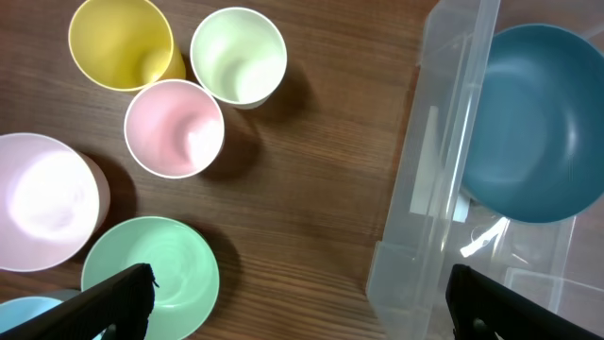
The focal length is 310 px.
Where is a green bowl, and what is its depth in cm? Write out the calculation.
Location: (156, 241)
Endpoints: (105, 234), (208, 314)
Apparent size = sqrt((208 - 105)**2 + (314 - 234)**2) = 130 px
Real size ~ 12.1 cm
Depth = focal length * real size / apparent size = 310 * 12.1 / 130 = 28.9 cm
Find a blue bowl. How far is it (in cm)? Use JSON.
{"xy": [533, 174], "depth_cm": 35.6}
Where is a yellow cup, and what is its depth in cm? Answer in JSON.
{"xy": [126, 56], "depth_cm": 29.3}
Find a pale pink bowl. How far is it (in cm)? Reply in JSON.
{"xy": [175, 122], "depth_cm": 31.0}
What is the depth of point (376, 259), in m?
0.345
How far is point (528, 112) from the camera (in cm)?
35.7
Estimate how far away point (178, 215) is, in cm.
32.1
